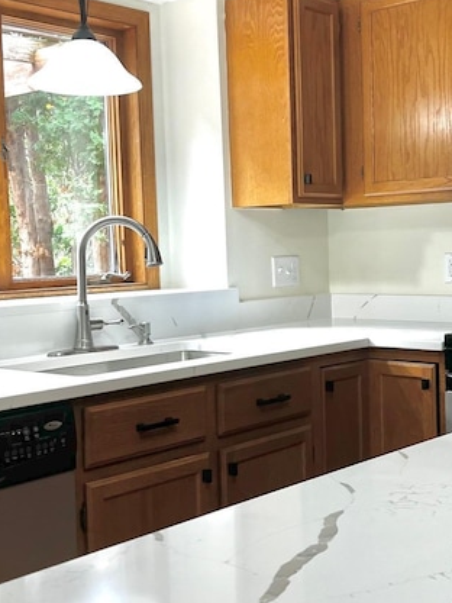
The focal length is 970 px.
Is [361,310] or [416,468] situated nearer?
[416,468]

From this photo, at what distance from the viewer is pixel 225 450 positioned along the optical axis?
2.85 m

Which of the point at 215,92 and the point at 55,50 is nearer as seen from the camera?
the point at 55,50

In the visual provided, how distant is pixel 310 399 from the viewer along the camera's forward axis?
313 cm

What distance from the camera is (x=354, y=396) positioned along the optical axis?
330 centimetres

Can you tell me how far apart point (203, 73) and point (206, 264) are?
734mm

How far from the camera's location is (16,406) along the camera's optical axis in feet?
7.49

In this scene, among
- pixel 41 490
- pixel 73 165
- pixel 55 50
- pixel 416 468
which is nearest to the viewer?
pixel 416 468

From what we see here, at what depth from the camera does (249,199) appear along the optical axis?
368 cm

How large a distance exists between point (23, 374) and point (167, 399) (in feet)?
1.27

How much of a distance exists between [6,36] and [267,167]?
1015 mm

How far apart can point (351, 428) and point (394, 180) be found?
0.94 m

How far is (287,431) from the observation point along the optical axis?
3058 mm

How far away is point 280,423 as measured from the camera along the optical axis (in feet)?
9.95

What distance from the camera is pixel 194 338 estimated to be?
3488 mm

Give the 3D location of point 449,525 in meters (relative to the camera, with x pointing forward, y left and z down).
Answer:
(1.01, -0.23, 0.23)

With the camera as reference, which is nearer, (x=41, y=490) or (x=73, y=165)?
(x=41, y=490)

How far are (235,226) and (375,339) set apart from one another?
2.59 ft

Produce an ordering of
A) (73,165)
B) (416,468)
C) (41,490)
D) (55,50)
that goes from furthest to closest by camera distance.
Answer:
1. (73,165)
2. (55,50)
3. (41,490)
4. (416,468)

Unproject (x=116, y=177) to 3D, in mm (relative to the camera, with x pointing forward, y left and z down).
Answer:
(3748, 415, -474)

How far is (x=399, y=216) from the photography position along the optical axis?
392 cm

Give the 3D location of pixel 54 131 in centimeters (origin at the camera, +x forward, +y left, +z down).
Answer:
(351, 61, -61)

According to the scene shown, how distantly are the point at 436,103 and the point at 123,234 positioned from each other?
1.26 m
